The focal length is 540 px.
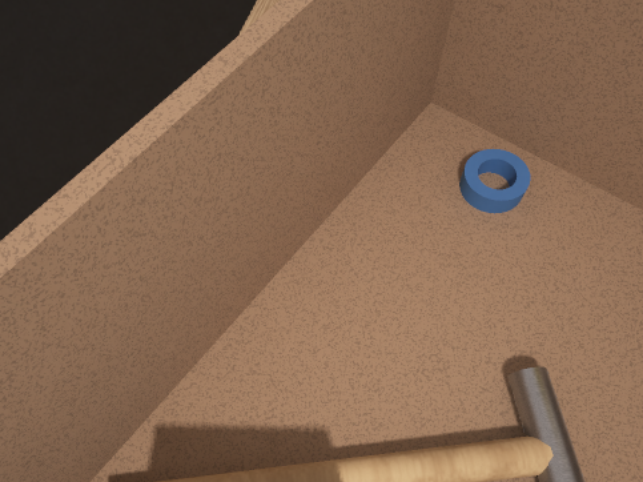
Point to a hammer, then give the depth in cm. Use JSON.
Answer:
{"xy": [405, 473], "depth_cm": 34.2}

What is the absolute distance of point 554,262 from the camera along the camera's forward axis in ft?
1.463

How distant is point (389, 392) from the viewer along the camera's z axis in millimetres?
393

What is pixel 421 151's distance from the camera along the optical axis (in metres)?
0.505

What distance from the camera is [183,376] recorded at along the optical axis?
1.300ft

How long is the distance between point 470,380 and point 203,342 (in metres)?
0.200

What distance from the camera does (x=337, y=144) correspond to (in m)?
0.402

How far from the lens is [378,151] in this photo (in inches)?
19.15

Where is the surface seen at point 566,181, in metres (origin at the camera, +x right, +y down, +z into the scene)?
(0.213, -0.051, 0.486)

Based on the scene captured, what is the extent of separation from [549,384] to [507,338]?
0.164ft

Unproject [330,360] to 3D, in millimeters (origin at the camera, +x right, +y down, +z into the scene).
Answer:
(7, 91, 406)

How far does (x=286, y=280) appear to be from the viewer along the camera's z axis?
1.443ft

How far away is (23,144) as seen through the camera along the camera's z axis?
0.617m

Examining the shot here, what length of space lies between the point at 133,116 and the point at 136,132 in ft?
2.137
